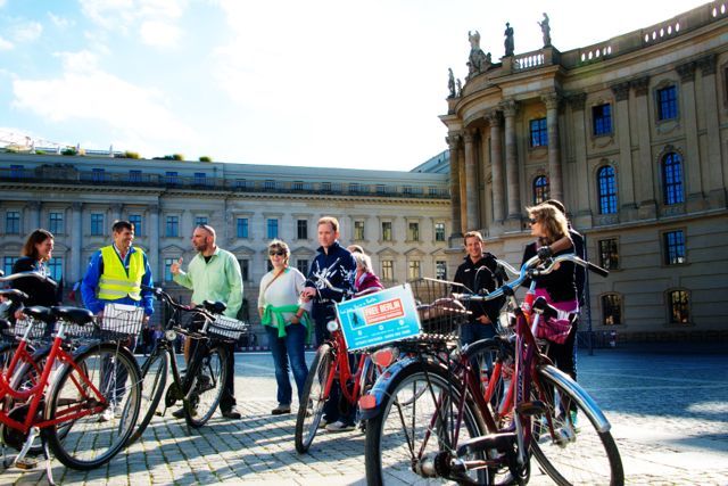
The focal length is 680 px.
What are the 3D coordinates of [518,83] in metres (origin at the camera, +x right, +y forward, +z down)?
(9.55, 42.28, -9.87)

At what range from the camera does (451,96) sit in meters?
52.2

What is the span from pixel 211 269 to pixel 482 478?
5686 millimetres

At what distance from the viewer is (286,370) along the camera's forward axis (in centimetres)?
905

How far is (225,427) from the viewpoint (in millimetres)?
7992

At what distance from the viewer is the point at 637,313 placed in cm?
3728

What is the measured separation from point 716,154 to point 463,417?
34.8m

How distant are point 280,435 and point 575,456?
3.89 metres

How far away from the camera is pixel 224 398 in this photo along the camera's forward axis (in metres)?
8.59

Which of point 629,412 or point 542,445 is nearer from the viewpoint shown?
point 542,445

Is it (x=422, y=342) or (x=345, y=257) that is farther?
(x=345, y=257)

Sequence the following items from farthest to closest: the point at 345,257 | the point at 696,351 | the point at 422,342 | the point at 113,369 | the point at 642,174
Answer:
the point at 642,174 > the point at 696,351 > the point at 345,257 > the point at 113,369 > the point at 422,342

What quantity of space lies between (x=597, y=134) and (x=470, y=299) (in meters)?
38.6

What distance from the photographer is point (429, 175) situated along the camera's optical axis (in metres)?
77.6

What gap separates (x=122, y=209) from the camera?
211ft

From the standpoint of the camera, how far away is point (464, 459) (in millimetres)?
3951

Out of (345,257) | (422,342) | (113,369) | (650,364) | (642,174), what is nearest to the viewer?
(422,342)

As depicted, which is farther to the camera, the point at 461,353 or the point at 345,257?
the point at 345,257

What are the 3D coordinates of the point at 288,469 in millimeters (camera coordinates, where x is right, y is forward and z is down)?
(-614, 5539, 1838)

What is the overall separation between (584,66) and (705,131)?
8.92m

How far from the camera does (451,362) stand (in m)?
4.24

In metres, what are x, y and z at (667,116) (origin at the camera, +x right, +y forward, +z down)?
(16.46, 37.03, -6.86)

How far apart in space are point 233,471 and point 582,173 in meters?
38.1
